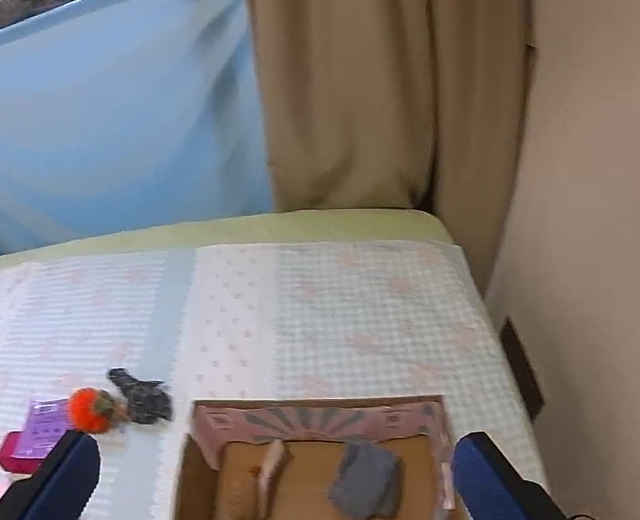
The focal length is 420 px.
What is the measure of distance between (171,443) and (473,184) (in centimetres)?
78.3

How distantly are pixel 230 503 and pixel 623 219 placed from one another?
663 millimetres

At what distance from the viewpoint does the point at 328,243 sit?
0.855 meters

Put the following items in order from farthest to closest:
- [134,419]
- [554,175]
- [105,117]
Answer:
[105,117]
[554,175]
[134,419]

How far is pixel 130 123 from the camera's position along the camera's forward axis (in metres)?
1.006

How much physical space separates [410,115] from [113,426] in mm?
780

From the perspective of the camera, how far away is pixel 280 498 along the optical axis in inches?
17.99

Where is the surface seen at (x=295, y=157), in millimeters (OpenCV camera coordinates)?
(-49, -225, 901)

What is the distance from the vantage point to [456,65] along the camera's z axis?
74.2cm

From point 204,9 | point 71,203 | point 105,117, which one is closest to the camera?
point 204,9

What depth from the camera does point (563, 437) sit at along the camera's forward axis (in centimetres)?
63.7

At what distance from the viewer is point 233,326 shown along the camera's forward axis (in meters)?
0.694

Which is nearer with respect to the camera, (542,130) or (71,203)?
(542,130)

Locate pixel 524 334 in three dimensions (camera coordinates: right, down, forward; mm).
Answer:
(450, 147, 829)

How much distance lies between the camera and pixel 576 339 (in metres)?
0.631

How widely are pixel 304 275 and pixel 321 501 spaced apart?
42.3 cm

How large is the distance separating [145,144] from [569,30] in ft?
3.378

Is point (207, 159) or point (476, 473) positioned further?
point (207, 159)

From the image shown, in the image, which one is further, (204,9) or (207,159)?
(207,159)

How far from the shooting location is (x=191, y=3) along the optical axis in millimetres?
847

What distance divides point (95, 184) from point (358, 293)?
847 mm

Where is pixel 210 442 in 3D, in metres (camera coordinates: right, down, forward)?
(-0.137, 0.231, 0.483)

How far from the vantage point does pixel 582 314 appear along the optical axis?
613mm
